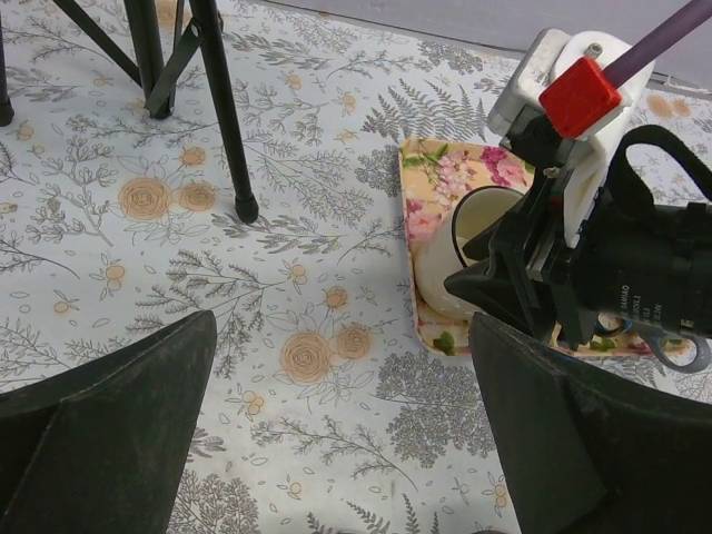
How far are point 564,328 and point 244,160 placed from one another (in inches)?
9.30

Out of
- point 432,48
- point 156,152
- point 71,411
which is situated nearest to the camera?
point 71,411

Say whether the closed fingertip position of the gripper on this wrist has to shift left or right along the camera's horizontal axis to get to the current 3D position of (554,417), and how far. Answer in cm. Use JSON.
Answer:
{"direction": "right", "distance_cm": 4.5}

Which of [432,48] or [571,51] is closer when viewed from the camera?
[571,51]

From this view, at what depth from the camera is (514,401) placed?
0.112 meters

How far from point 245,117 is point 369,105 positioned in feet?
0.422

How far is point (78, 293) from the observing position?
0.315m

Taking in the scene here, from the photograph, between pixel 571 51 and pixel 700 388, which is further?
pixel 700 388

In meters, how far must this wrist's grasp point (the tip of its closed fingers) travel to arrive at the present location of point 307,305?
0.209

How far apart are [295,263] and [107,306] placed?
145 millimetres

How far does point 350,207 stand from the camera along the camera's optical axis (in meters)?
0.398

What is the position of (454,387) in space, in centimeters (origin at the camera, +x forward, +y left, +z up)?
(36.4, -8.9, -9.7)

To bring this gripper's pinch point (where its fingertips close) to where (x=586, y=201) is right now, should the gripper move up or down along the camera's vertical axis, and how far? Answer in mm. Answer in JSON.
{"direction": "up", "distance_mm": 49}

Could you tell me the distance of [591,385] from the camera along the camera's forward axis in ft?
0.275

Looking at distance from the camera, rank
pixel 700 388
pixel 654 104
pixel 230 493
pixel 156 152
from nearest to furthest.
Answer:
pixel 230 493, pixel 156 152, pixel 700 388, pixel 654 104

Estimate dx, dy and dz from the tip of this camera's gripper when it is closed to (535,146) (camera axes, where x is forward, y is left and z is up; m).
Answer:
(0.021, -0.075, 0.067)

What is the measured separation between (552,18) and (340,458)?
1.803 feet

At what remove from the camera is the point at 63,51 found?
0.379 metres

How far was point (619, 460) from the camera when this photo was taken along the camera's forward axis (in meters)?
0.070

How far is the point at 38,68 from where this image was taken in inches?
14.47

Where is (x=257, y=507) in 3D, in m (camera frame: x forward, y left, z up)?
(0.297, 0.061, -0.162)

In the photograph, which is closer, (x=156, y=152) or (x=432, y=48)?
(x=156, y=152)

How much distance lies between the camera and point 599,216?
209 mm

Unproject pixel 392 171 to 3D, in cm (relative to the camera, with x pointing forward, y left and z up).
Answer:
(42.4, -4.4, 9.6)

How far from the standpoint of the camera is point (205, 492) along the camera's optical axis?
29.2 centimetres

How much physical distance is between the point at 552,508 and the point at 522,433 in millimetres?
19

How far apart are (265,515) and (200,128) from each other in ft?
1.040
